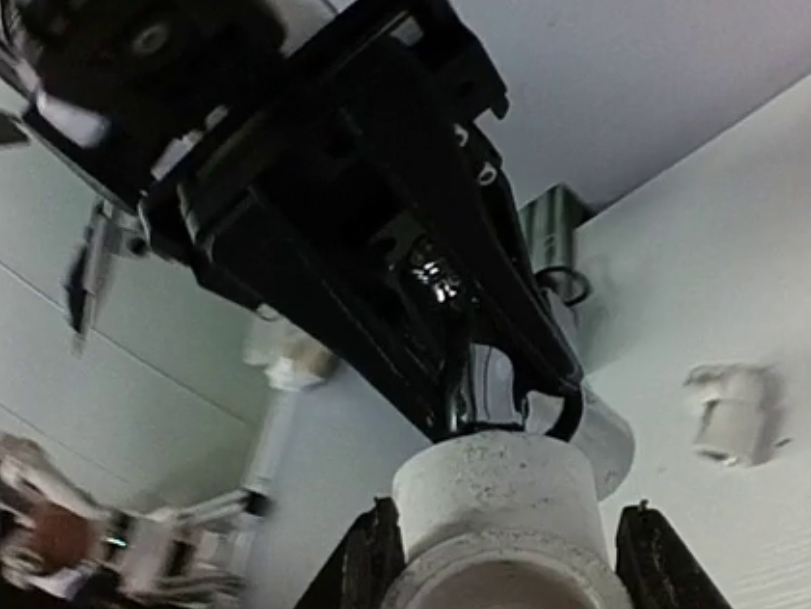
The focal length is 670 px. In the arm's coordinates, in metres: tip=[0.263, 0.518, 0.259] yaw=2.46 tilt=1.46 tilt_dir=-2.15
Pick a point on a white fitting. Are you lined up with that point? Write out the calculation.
White fitting: at (509, 584)
Going straight down, the gripper lands at: (520, 541)
Gap right in the image: about 0.006 m
Gap up in the image: about -0.012 m
Image right, in the arm's axes = (cos(yaw), sin(yaw)) = (cos(2.46), sin(2.46)) = (-0.777, 0.630)
Image up, in the arm's axes = (-sin(yaw), cos(yaw)) = (-0.630, -0.777)
Move = gap right * image right + gap up * image up = 0.006 * (-0.777, 0.630) + (-0.012) * (-0.630, -0.777) = (0.003, 0.013) m
Goal = tip + move = (0.263, 0.518) + (0.003, 0.013) = (0.266, 0.531) m
Distance to move = sqrt(0.003^2 + 0.013^2) = 0.013 m
Lined up (within 0.02 m)? 0.013 < 0.02, so yes
